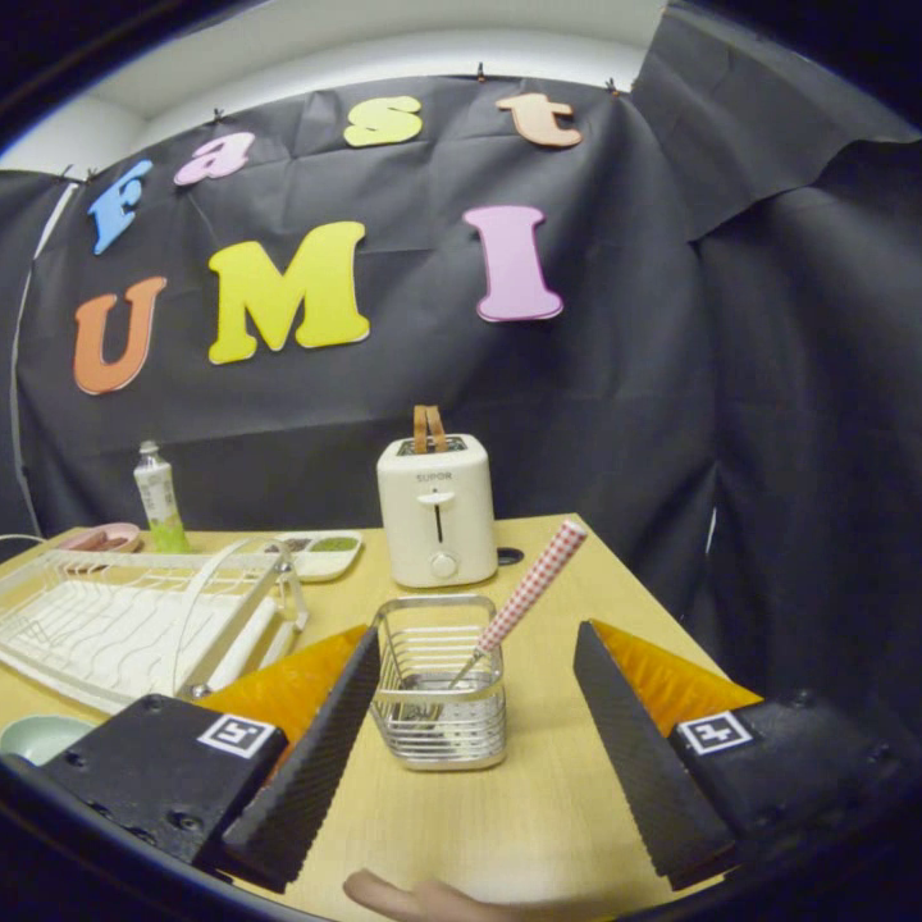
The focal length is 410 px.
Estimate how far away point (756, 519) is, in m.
0.663
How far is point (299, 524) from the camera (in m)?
0.751
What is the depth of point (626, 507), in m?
0.808
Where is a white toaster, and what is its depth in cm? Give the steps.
Position in the image: (437, 482)
Endpoints: (382, 517), (492, 505)
Apparent size = √((492 - 382)² + (517 - 505)²) = 111 px
True size ≈ 11.7 cm
Depth = focal length × true size / apparent size = 410 × 11.7 / 111 = 43.2 cm
